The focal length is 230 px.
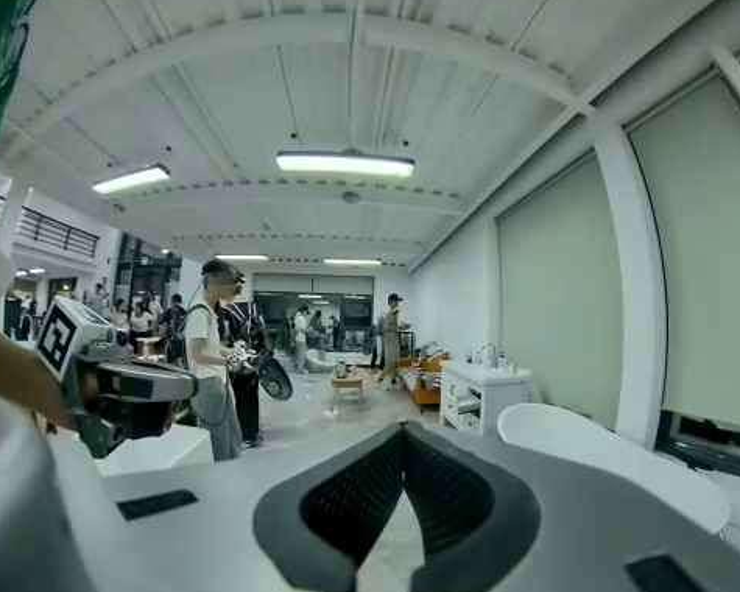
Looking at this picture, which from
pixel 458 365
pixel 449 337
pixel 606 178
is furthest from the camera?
pixel 449 337

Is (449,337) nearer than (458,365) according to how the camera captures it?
No

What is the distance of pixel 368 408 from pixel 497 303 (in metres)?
2.190

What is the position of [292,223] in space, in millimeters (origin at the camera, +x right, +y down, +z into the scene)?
(-1324, -1214, 3906)

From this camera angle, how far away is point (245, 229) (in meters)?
4.121

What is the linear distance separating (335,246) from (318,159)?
2.919 metres

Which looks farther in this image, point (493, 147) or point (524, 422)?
point (493, 147)

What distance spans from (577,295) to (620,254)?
54.3 cm

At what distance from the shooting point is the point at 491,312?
7.851ft

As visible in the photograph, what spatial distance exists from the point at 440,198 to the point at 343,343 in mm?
3497

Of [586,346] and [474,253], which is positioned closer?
[586,346]

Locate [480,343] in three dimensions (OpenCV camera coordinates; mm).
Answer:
(1286, 556, 2507)

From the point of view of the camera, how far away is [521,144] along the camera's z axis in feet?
5.158

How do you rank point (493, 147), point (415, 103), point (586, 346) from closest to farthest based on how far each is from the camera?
point (586, 346) → point (415, 103) → point (493, 147)

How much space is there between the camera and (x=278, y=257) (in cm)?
503.6

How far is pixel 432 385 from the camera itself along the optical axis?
9.196 feet

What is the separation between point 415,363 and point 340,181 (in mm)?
3245

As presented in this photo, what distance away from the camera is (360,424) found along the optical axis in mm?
2530

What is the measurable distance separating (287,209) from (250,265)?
2.402 metres

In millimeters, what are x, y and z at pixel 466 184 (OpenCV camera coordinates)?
(1085, -1326, 2463)

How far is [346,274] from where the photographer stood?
5087mm

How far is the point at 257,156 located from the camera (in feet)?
7.181

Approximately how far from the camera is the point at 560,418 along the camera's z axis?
1.067 metres
